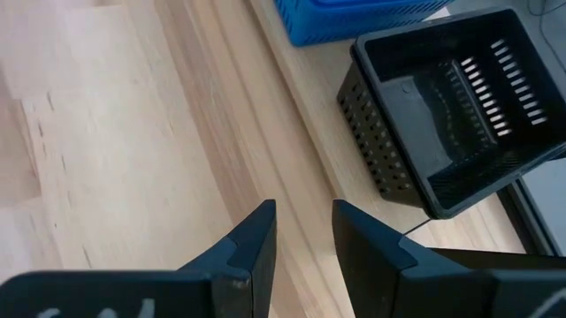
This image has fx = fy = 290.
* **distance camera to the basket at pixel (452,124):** 243 millimetres
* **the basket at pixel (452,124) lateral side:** right
